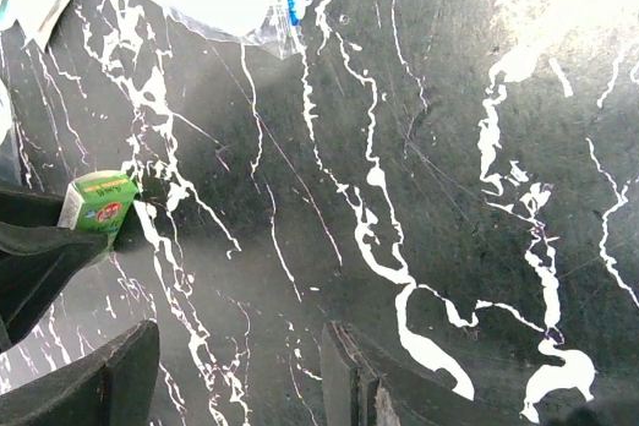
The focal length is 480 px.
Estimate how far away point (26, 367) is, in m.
0.455
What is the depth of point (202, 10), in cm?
17.8
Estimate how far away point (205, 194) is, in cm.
23.4
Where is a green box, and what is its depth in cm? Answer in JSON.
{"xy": [99, 197], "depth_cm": 24.6}
